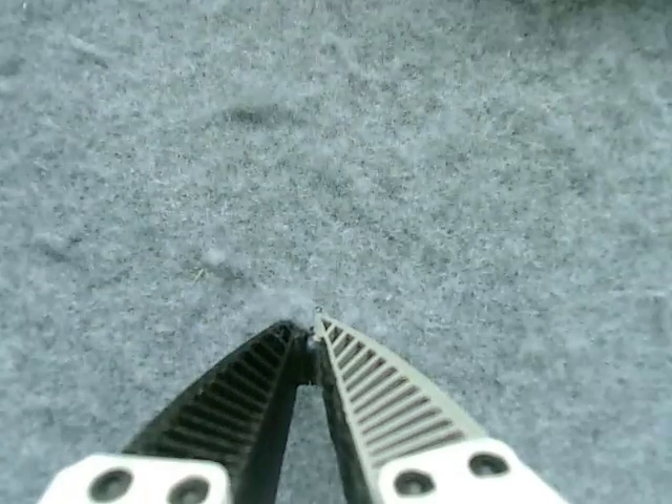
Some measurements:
closest to lens, the desk at column 441, row 158 or pixel column 234, row 443 = Pixel column 234, row 443
estimated depth of pixel column 306, row 138 = 14.5 cm
pixel column 121, row 386 depth value = 13.9 cm
lens-to-pixel column 160, row 214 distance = 14.4 cm
depth of pixel column 445, row 381 = 13.7 cm
sensor-to-pixel column 658, row 134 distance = 14.1 cm
